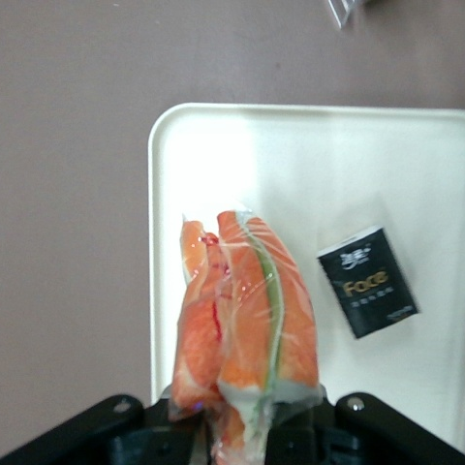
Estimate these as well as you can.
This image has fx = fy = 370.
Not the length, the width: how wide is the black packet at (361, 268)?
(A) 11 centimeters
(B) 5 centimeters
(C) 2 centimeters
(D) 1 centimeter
(B) 5 centimeters
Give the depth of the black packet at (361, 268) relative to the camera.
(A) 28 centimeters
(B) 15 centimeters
(A) 28 centimeters
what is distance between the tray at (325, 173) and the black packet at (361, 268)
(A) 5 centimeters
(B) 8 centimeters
(B) 8 centimeters
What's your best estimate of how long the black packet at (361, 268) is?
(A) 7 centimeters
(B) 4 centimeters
(A) 7 centimeters
